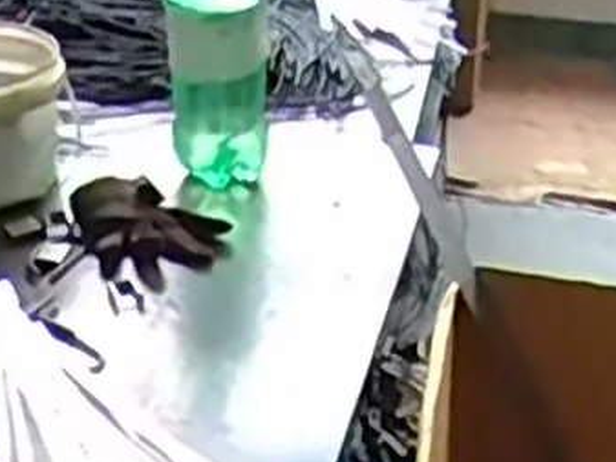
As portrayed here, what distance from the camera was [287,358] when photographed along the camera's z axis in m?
1.219

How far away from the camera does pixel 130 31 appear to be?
1.870 m

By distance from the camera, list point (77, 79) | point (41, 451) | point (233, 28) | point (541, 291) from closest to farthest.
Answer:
1. point (41, 451)
2. point (541, 291)
3. point (233, 28)
4. point (77, 79)

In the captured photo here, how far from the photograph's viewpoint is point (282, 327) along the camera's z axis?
1.268 m

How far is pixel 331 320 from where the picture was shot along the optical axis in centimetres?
124.8

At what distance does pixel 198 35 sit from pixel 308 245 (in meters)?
0.261

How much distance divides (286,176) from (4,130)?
0.412 m

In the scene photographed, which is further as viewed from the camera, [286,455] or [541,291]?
[541,291]

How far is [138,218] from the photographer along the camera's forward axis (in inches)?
53.97

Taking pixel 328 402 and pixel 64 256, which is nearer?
pixel 328 402

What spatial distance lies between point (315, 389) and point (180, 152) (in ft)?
1.420

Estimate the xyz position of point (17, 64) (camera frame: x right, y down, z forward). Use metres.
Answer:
(-0.331, -0.189, 1.489)

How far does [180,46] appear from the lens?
4.680 ft

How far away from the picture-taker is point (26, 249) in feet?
4.381

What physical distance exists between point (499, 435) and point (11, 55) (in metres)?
0.696

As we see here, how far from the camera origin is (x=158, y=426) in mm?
1061

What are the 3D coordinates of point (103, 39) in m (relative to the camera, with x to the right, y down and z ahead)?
(-0.292, -0.273, 1.860)

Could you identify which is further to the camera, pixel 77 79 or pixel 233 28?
pixel 77 79

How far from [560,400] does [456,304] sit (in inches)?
6.43

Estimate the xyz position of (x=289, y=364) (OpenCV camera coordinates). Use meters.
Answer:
(-0.017, 0.126, 1.213)

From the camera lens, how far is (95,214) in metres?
1.386

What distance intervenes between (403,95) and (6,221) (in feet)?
2.063

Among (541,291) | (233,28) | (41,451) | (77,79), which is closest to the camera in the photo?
(41,451)
